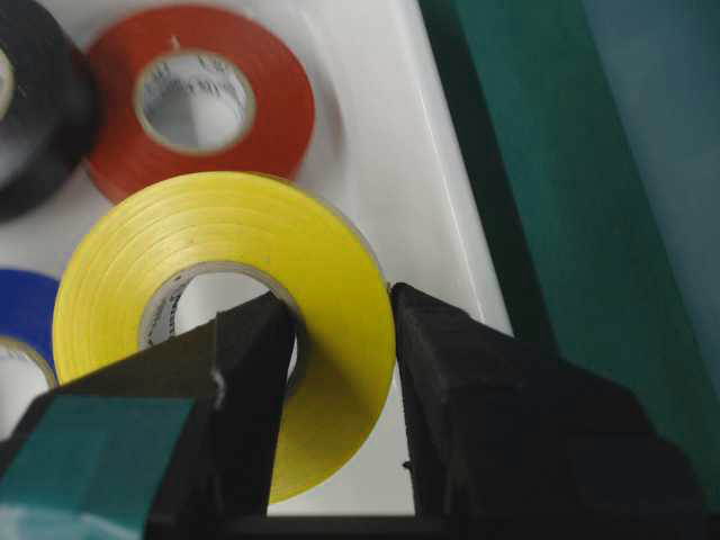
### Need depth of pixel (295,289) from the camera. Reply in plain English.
Around 135 millimeters.

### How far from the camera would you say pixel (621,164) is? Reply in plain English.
Somewhere near 276 millimeters.

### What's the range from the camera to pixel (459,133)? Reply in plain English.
About 268 millimeters.

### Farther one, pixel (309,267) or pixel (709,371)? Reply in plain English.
Pixel (709,371) is the farther one.

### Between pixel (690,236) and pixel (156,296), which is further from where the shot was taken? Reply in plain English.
Pixel (690,236) is farther.

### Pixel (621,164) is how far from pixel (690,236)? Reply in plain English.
About 38 millimeters.

